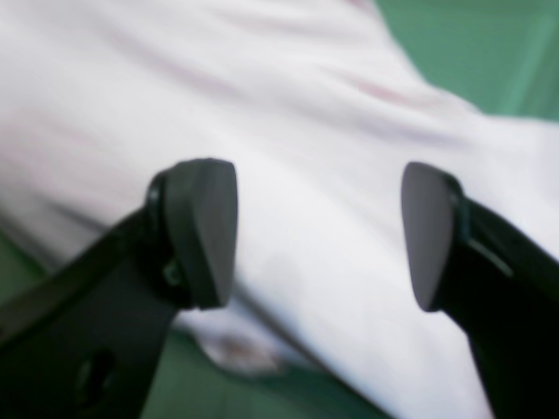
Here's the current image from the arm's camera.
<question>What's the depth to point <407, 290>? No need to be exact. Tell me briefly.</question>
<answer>Seen from the camera, point <407, 290> lies at a depth of 8 inches.</answer>
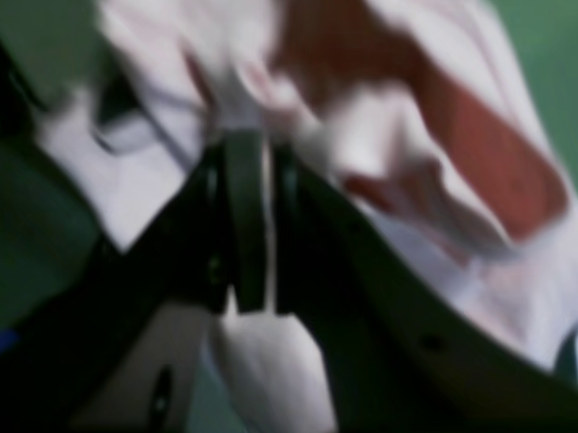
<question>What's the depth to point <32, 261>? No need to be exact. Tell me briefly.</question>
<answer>Seen from the camera, point <32, 261> lies at a depth of 36 inches.</answer>
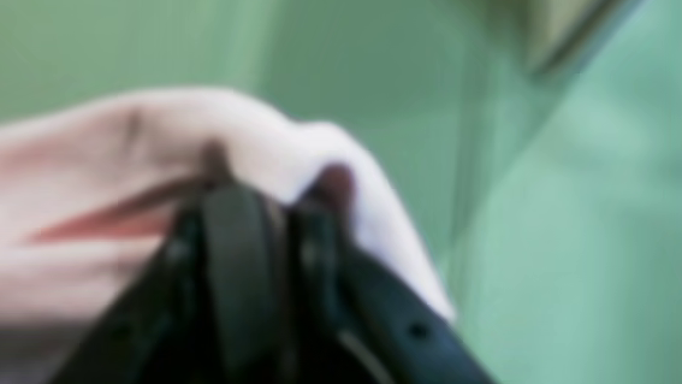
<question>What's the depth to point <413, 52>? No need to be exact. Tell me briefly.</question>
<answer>Seen from the camera, point <413, 52> lies at a depth of 16 inches.</answer>
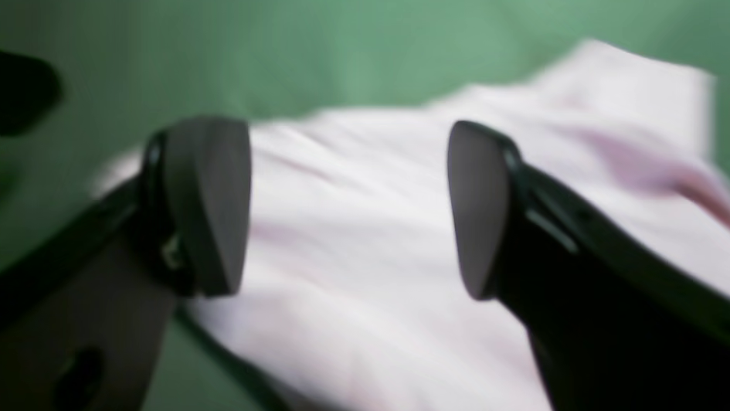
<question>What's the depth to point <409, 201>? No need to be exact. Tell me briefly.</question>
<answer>Seen from the camera, point <409, 201> lies at a depth of 10 inches.</answer>
